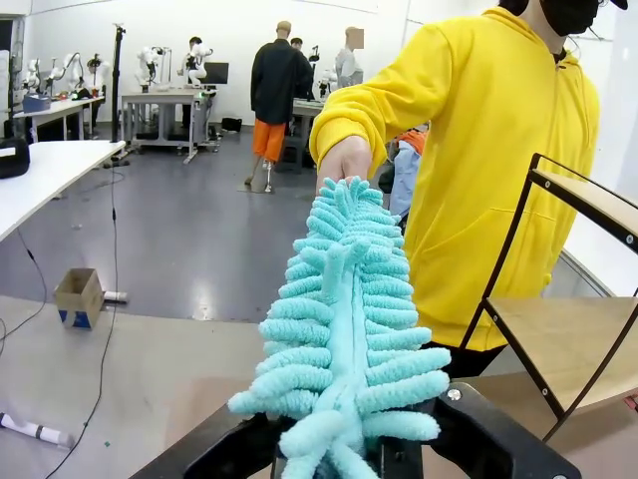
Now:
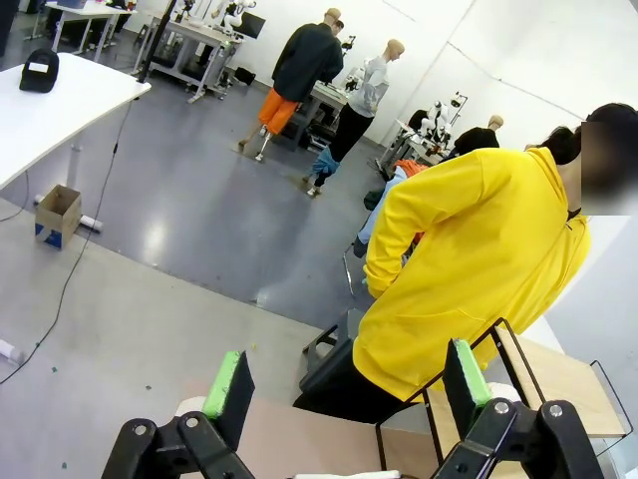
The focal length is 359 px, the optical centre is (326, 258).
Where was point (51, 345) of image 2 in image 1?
[99, 421]
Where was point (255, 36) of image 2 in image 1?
[225, 81]
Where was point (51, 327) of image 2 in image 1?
[96, 404]
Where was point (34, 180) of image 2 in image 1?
[49, 275]
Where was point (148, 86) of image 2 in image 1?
[122, 142]
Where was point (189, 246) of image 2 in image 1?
[221, 289]
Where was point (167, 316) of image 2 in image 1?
[214, 361]
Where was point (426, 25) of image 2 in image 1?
[379, 11]
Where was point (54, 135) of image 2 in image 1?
[32, 201]
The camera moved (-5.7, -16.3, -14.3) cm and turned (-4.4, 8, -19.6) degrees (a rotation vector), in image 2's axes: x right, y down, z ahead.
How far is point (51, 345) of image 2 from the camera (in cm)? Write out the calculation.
Same point in image 1: (99, 421)
Lens distortion: too large to triangulate
Estimated depth ≈ 116.5 cm
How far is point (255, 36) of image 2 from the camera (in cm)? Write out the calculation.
Same point in image 1: (225, 81)
Lens distortion: too large to triangulate
Estimated depth ≈ 382.3 cm
